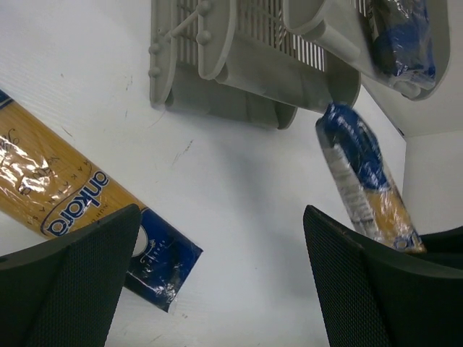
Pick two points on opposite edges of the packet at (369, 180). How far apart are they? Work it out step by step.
True size ~ 5.3 cm
Edge pixels: (340, 194), (389, 172)
Size in pixels = sqrt((389 - 340)**2 + (194 - 172)**2) = 54 px
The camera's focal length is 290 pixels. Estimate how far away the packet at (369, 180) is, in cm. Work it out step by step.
Distance = focal length * true size / size in pixels = 290 * 5.3 / 54 = 28.5 cm
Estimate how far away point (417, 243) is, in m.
0.283
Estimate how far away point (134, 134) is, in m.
0.338
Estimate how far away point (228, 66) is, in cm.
27.4
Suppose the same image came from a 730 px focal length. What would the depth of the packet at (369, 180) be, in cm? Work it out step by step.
Distance = focal length * true size / size in pixels = 730 * 5.3 / 54 = 71.6 cm
